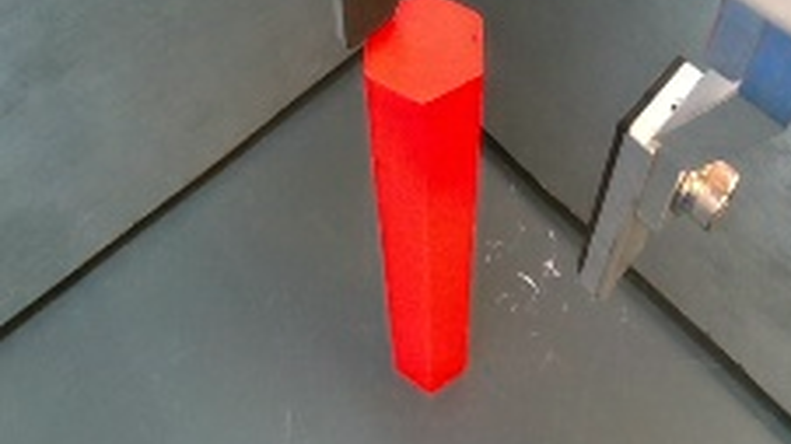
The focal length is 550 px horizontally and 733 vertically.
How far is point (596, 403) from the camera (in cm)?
27.6
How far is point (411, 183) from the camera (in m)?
0.181
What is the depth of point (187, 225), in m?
0.326
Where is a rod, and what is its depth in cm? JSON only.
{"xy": [428, 190], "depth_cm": 18.0}
